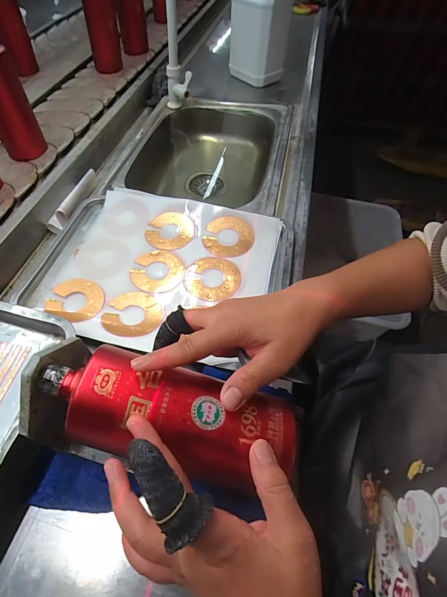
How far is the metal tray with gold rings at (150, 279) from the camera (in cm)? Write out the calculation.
Edges: (51, 249), (264, 294)
Actual size ≈ 33.6 cm
Apparent size = √((264 − 51)² + (294 − 249)²) = 218 px
Focal length ≈ 300 px
Distance from the camera = focal length × actual size / apparent size = 300 × 33.6 / 218 = 46.2 cm
